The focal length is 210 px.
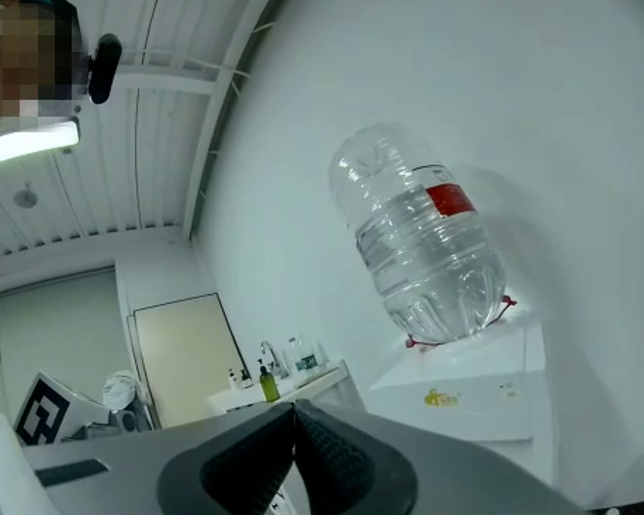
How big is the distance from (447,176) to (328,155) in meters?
0.585

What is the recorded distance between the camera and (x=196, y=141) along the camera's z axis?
1663 mm

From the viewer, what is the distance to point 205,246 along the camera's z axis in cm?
220.1

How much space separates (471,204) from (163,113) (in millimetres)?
2060

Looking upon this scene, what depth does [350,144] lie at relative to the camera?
0.430 meters

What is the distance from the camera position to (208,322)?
6.010ft

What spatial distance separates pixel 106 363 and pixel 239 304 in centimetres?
160.2

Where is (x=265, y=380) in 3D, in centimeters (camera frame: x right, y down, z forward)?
(-22.4, 49.4, 74.3)

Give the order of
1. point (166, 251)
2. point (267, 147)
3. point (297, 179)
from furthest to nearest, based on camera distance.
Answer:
point (166, 251) > point (267, 147) > point (297, 179)

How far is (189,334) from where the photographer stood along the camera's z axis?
5.475 feet

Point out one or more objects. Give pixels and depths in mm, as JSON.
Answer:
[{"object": "dispenser", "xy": [464, 393], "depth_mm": 235}]

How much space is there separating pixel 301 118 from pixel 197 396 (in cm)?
208.6

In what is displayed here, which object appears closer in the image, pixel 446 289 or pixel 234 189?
pixel 446 289

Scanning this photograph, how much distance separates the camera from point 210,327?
1810 millimetres

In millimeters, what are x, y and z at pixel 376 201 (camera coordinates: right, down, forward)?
(100, -104, 396)

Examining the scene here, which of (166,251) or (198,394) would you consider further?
(166,251)

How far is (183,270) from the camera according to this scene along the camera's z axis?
2.164 metres

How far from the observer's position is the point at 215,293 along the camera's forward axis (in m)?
2.067
